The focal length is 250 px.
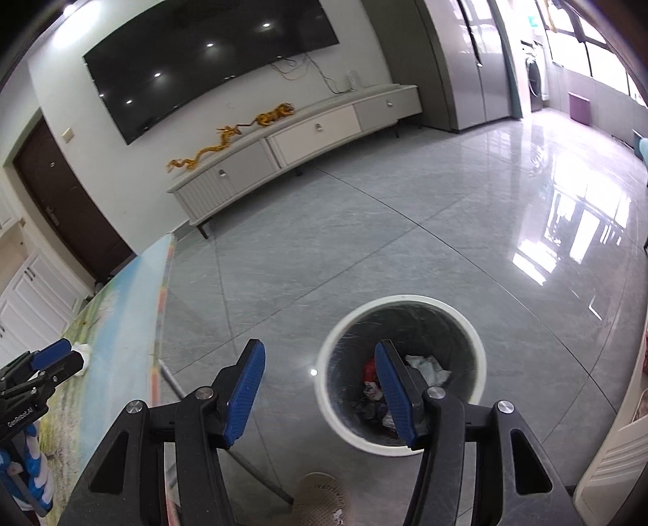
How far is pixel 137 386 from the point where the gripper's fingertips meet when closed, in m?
0.218

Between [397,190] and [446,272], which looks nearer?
[446,272]

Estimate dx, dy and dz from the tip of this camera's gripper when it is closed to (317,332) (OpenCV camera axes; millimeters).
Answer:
(-9, 111, 598)

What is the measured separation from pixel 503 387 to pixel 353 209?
3.005 feet

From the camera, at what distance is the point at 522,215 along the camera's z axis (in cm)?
72.5

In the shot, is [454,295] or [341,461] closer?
[341,461]

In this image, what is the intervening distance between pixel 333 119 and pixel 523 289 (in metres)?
1.363

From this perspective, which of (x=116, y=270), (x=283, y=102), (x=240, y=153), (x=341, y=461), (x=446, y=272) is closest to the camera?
(x=341, y=461)

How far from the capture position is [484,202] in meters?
0.843

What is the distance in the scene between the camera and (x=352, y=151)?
1.562 metres

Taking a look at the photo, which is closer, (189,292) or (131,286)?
(131,286)

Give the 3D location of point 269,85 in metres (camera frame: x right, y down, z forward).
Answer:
(-0.328, -1.288, 1.236)

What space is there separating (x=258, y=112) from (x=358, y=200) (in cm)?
96.1

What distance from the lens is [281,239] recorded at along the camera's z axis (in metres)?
1.115

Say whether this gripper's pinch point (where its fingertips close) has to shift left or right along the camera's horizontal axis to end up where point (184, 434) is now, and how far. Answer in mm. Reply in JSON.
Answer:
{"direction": "left", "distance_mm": 40}

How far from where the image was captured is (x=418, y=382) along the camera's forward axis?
3.18 inches

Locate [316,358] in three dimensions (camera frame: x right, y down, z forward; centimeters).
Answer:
(-0.9, 21.2, 66.9)

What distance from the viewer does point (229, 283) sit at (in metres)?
1.031

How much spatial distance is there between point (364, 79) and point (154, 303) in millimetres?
2028

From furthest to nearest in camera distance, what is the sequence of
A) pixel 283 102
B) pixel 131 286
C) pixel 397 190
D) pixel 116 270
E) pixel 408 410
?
pixel 116 270, pixel 283 102, pixel 397 190, pixel 131 286, pixel 408 410

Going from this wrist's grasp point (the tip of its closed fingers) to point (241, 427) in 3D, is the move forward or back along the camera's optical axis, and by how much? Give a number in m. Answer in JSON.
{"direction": "back", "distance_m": 0.055}

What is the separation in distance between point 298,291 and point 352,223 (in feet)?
1.243

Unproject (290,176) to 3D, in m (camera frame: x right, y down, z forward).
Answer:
(-0.197, -0.719, 1.585)

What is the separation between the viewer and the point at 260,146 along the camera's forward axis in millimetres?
1238

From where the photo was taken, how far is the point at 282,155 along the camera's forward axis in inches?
52.47

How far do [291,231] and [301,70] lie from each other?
1214 mm

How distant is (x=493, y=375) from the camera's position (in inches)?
18.19
